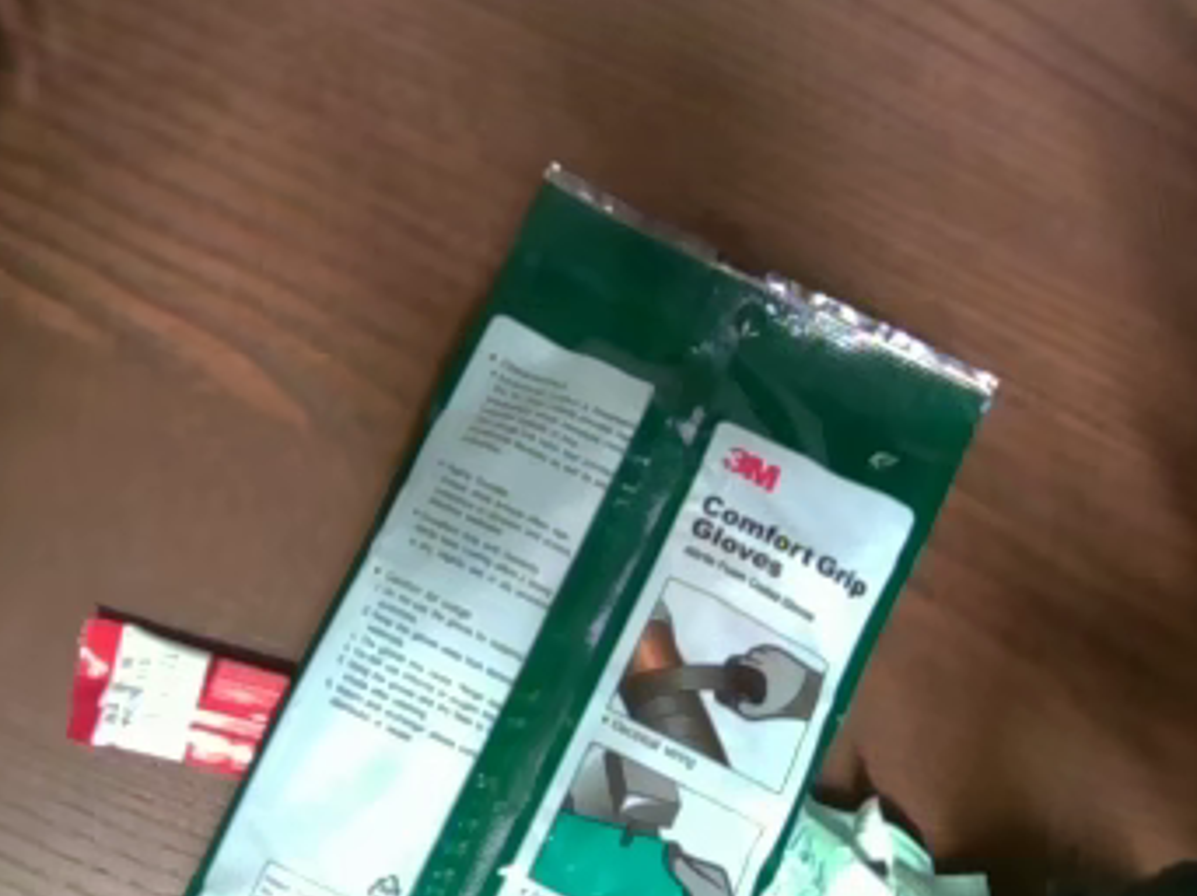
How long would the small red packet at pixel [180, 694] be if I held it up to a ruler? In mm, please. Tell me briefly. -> Roughly 52mm.
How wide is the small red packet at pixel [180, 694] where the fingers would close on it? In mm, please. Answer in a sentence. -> It measures about 31mm.
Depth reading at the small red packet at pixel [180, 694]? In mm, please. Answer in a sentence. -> The camera is 304mm from the small red packet at pixel [180, 694].
